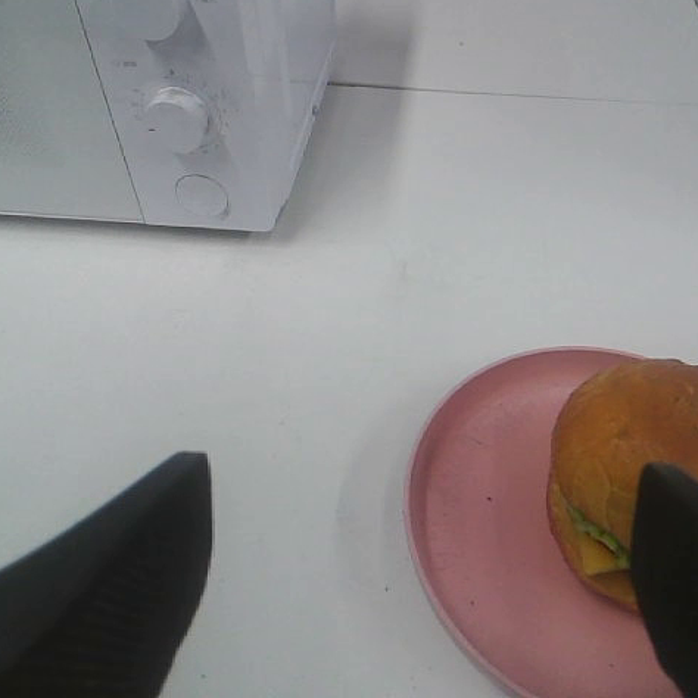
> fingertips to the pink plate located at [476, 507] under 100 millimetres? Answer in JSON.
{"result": false}
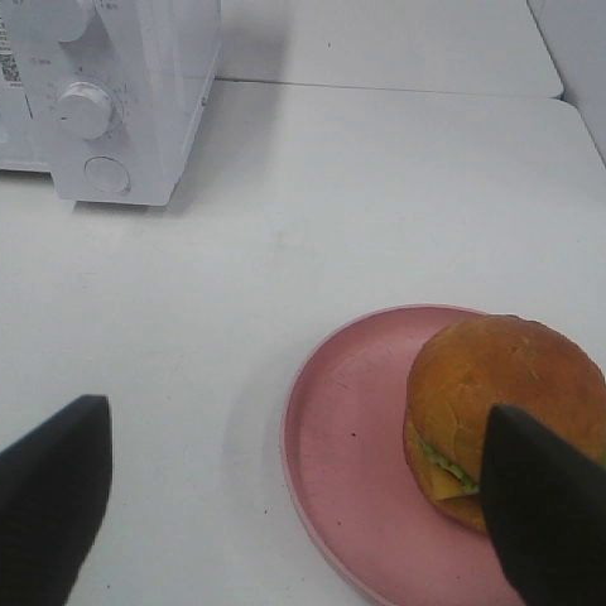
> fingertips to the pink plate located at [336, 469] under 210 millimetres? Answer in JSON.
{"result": false}
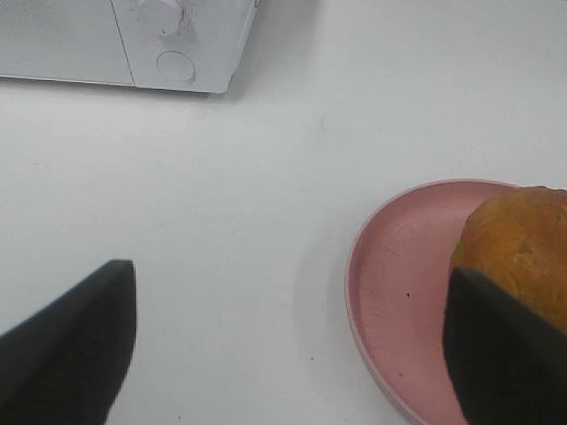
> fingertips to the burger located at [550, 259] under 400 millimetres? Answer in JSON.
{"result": true}
